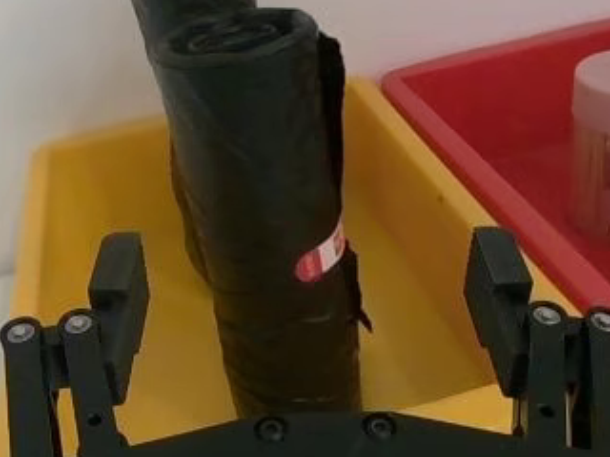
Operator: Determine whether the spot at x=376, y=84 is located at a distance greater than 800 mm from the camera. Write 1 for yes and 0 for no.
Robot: 0
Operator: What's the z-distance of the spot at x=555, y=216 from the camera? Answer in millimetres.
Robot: 414 mm
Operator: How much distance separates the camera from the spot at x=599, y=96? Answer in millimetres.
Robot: 338 mm
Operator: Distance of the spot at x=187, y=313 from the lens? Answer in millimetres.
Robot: 382 mm
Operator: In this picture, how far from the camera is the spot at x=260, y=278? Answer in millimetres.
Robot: 244 mm
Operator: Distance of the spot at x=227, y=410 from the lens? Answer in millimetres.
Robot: 330 mm
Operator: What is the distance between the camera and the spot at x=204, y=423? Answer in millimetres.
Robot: 326 mm
